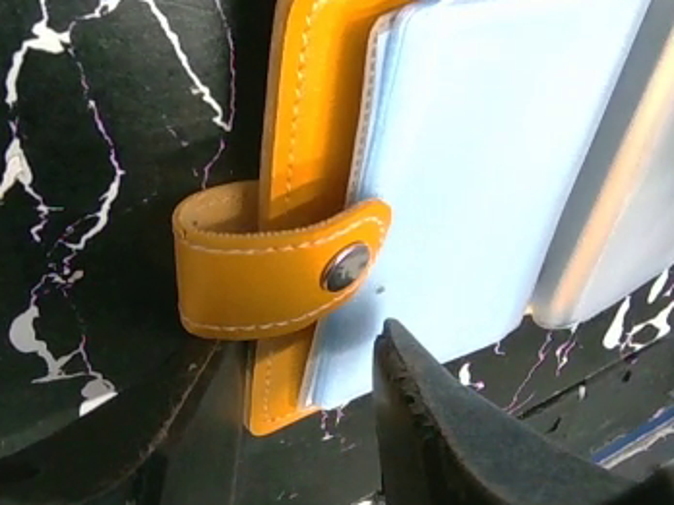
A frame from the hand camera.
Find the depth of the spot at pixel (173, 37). Approximately 0.105 metres.
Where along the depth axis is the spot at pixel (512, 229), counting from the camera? Approximately 0.156 metres.
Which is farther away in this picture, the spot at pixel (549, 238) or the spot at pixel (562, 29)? The spot at pixel (549, 238).
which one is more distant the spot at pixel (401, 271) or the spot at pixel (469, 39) The spot at pixel (401, 271).
